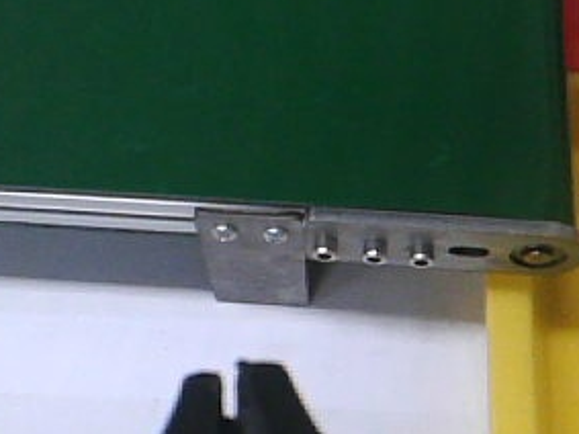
(1) Distance of the point at (176, 349) from the lens (cm)?
Solution: 35.6 centimetres
(2) Report the depth value at the point at (7, 127). [cm]
Solution: 31.4 centimetres
(3) Estimate the camera's range to the point at (287, 175). [cm]
Solution: 30.4 centimetres
